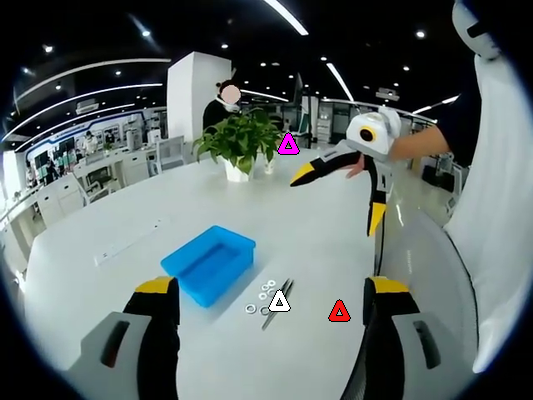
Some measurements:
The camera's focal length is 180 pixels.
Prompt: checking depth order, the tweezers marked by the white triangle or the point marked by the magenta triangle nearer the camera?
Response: the tweezers marked by the white triangle

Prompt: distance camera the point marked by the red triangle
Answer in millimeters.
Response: ~246 mm

